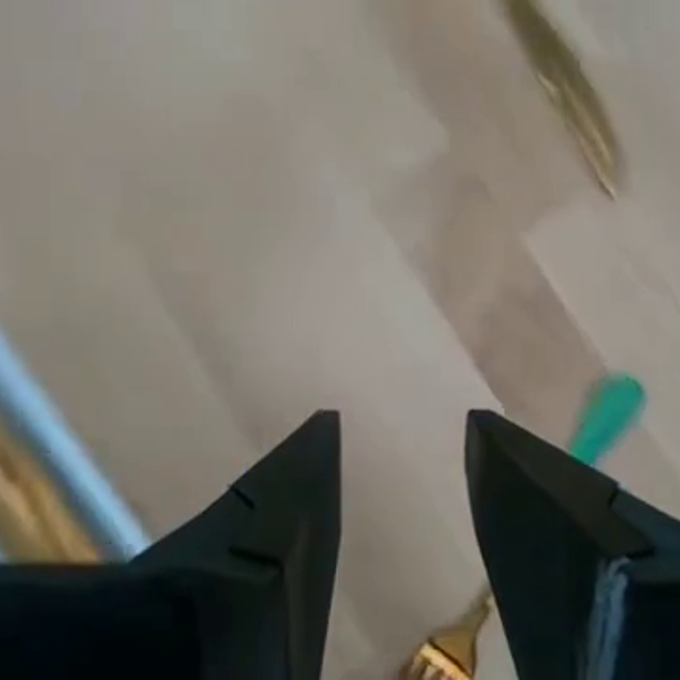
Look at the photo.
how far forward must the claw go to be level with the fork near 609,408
Something like 13.5 centimeters.
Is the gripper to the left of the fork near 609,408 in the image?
Yes
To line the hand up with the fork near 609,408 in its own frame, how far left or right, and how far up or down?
You'd move 9.7 centimeters right and 6.1 centimeters down.
